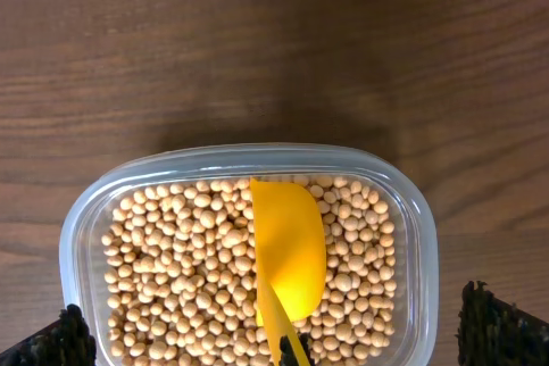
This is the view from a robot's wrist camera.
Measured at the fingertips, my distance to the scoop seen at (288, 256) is 5.3 cm.
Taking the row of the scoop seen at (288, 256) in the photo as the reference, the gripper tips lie below it.
